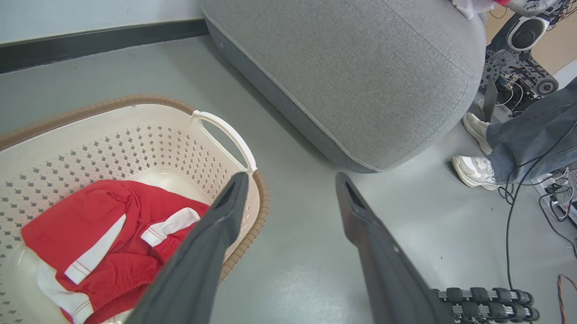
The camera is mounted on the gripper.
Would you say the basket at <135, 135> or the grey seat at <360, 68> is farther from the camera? grey seat
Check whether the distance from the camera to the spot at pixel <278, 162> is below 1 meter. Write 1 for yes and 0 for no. 1
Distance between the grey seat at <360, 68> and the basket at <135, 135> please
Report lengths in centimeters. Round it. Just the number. 34
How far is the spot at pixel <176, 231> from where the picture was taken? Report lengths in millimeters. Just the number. 300
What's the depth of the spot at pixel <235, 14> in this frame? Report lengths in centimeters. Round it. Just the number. 40
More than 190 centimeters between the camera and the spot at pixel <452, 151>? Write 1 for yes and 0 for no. 0
